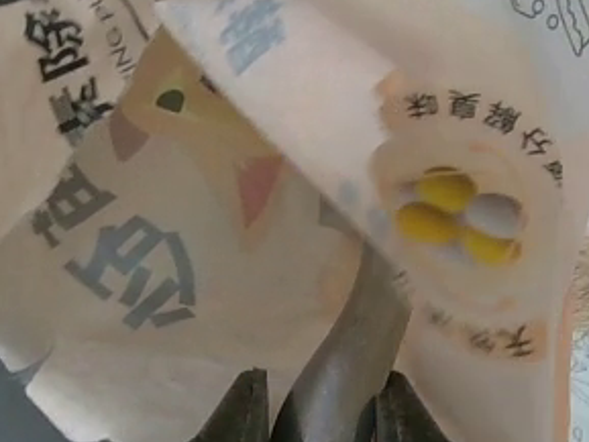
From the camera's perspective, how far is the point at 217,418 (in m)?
0.11

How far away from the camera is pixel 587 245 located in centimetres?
29.2

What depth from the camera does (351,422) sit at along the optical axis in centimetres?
12.2

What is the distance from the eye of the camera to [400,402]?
11.9 cm
